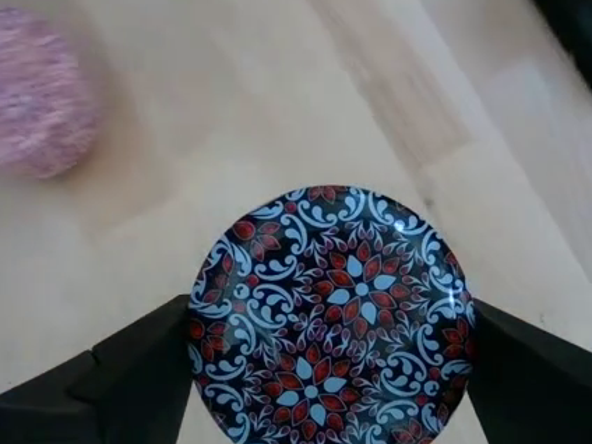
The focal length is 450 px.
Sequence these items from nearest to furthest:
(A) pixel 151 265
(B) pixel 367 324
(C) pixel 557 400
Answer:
(C) pixel 557 400, (B) pixel 367 324, (A) pixel 151 265

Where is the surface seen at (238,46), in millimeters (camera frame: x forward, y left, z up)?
(211, 27, 81)

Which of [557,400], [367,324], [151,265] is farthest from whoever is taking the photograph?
[151,265]

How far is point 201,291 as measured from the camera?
9.3cm

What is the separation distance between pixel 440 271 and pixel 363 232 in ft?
0.058

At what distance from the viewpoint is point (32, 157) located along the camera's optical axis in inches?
6.52

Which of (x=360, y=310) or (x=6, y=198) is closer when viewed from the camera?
(x=360, y=310)

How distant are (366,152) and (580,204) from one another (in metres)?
0.099

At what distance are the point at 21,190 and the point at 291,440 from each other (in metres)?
0.174

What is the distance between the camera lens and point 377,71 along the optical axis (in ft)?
0.693

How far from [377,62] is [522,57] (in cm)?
6.8

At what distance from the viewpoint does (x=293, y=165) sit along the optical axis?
0.204 meters

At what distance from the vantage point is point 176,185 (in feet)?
0.661

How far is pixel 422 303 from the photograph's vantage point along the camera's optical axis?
0.092 m

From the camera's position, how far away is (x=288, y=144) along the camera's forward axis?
205 millimetres

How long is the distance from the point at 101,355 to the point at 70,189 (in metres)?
0.150

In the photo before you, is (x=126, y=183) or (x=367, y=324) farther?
(x=126, y=183)

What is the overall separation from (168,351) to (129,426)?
1.6 cm

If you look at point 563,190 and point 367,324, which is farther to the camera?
point 563,190

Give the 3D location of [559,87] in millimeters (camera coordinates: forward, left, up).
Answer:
(213, -122, 62)

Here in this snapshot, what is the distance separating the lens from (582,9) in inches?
8.25

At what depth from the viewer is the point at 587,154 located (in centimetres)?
20.9

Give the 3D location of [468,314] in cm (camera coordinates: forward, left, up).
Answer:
(9.5, -3.6, -2.0)
